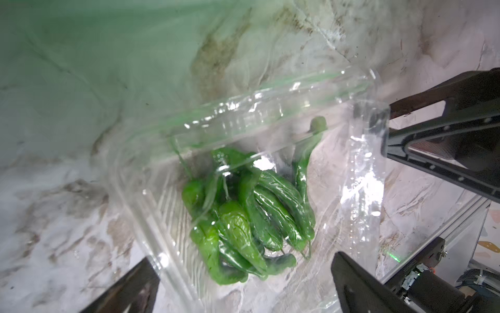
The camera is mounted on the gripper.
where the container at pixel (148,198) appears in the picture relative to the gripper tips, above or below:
Above.
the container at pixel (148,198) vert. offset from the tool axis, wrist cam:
Up: 11 millimeters.
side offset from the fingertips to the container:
Left: 69 millimeters.
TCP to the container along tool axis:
37 millimeters.
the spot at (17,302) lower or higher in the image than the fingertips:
Lower.
